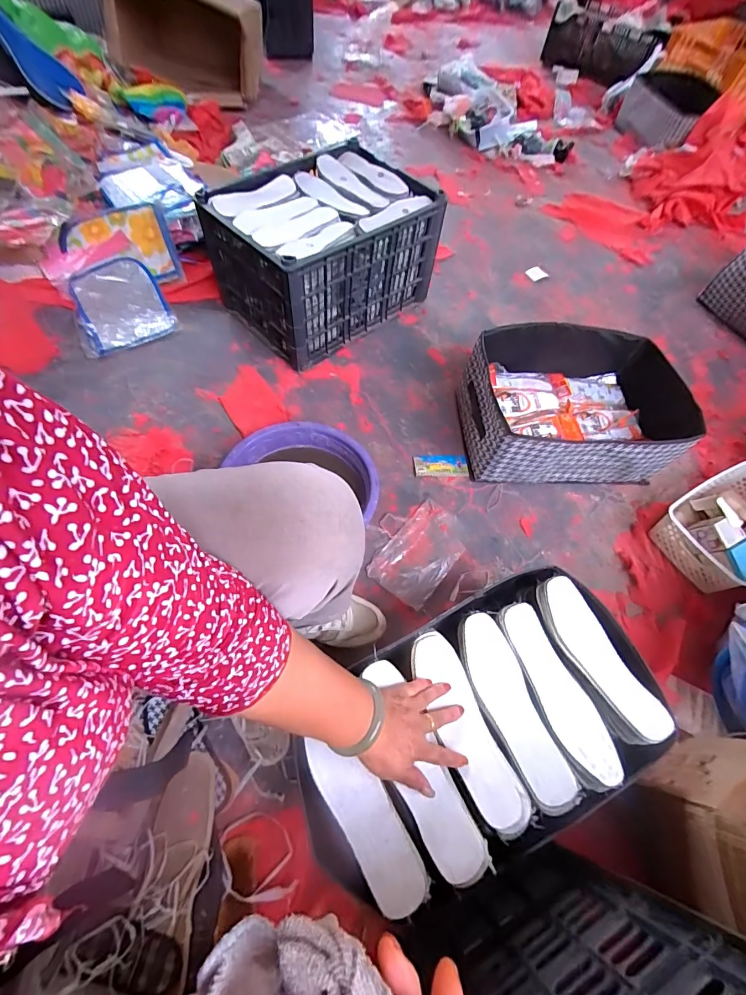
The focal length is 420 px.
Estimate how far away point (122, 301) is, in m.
1.081
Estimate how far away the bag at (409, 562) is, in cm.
82.7
